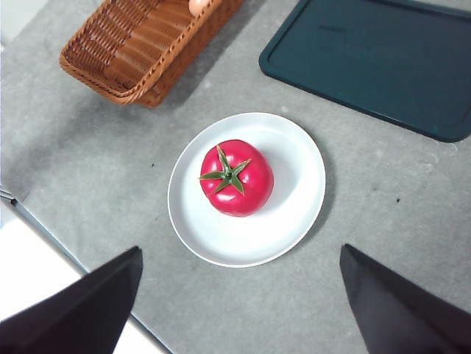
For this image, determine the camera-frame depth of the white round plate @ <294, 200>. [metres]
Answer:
0.36 m
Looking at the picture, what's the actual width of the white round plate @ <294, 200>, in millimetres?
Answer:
185 mm
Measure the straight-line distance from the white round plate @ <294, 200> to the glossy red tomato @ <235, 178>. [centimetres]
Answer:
8 cm
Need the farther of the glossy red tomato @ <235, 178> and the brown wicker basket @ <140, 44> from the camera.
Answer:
the brown wicker basket
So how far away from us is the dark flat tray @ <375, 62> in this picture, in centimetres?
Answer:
40 cm
